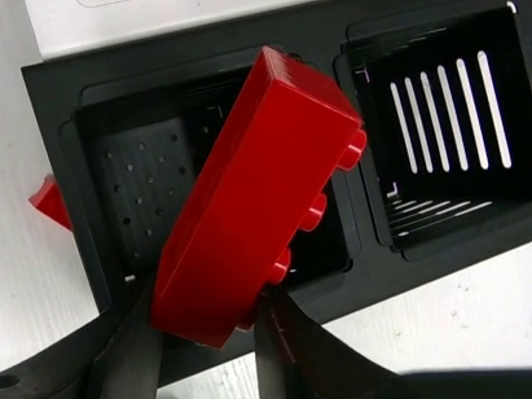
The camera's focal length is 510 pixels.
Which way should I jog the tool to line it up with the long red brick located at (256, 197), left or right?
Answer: right
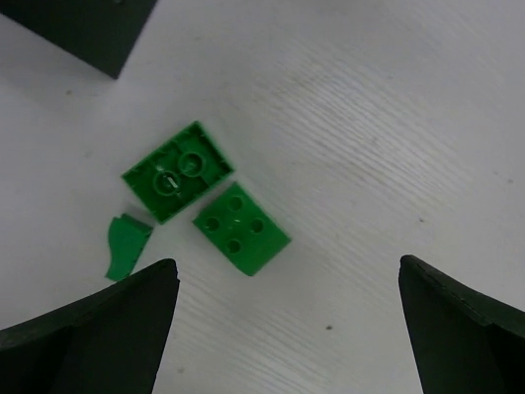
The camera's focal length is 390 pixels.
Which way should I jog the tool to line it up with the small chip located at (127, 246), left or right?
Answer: left
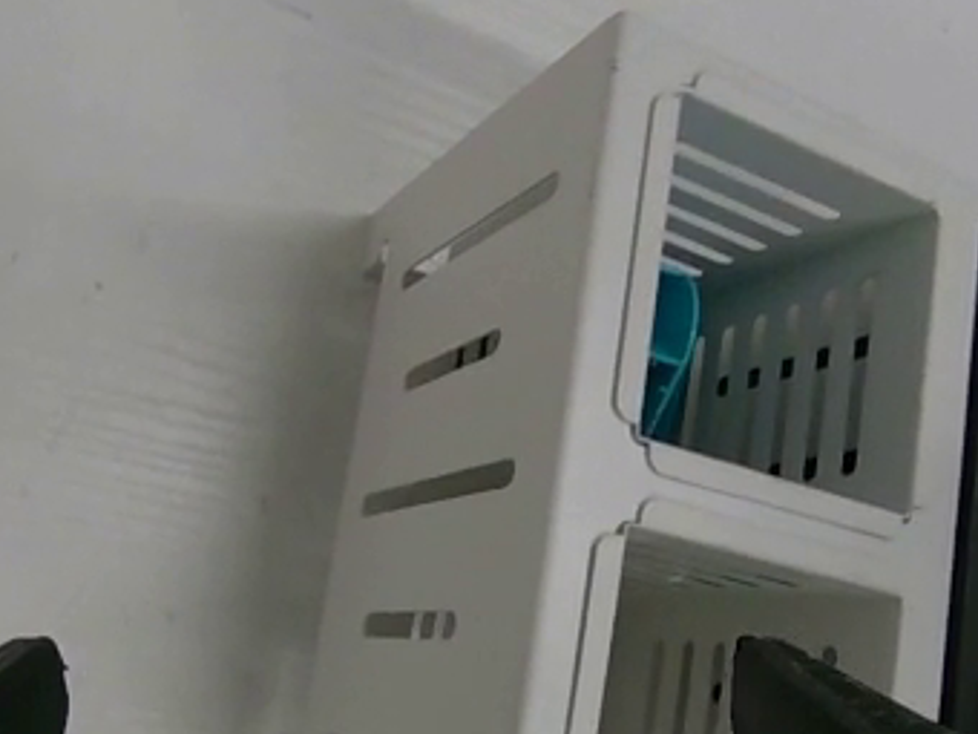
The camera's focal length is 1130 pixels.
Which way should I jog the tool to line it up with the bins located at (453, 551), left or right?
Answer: right
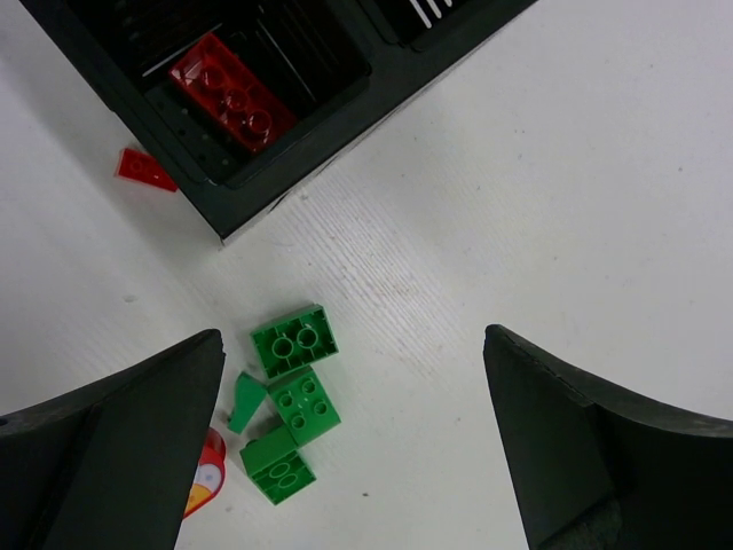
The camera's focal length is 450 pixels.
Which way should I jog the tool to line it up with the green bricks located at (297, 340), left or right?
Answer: left
